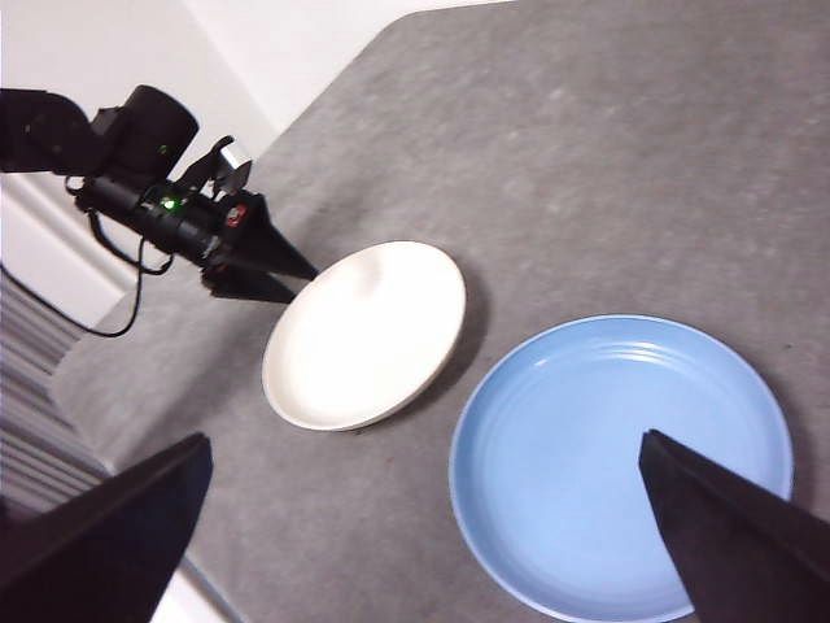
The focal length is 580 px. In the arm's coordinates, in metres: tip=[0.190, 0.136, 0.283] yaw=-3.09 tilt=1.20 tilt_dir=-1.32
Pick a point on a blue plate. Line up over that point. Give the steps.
Blue plate: pixel (623, 460)
Spot straight below the gripper: below the picture
Gap right in the picture ≈ 0.013 m
Gap up in the picture ≈ 0.129 m
Picture right, in the arm's axes = (cos(yaw), sin(yaw)) = (cos(-3.09), sin(-3.09)) = (-0.999, -0.052)
Picture up, in the arm's axes = (-sin(yaw), cos(yaw)) = (0.052, -0.999)
Move = gap right * picture right + gap up * picture up = 0.013 * (-0.999, -0.052) + 0.129 * (0.052, -0.999) = (-0.006, -0.130) m
New position = tip + move = (0.190, 0.136) + (-0.006, -0.130) = (0.184, 0.006) m
Distance to move = sqrt((-0.006)^2 + (-0.130)^2) = 0.130 m
Lined up already (within 0.02 m)? 0.130 >= 0.02, so no
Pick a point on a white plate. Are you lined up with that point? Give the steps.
White plate: pixel (366, 332)
Spot straight below the gripper: below the picture
Gap right in the picture ≈ -0.179 m
Gap up in the picture ≈ 0.298 m
Picture right, in the arm's axes = (cos(yaw), sin(yaw)) = (cos(-3.09), sin(-3.09)) = (-0.999, -0.052)
Picture up, in the arm's axes = (-sin(yaw), cos(yaw)) = (0.052, -0.999)
Move = gap right * picture right + gap up * picture up = -0.179 * (-0.999, -0.052) + 0.298 * (0.052, -0.999) = (0.194, -0.288) m
New position = tip + move = (0.190, 0.136) + (0.194, -0.288) = (0.384, -0.152) m
Distance to move = sqrt(0.194^2 + (-0.288)^2) = 0.347 m
Lined up (within 0.02 m)? 0.347 >= 0.02, so no
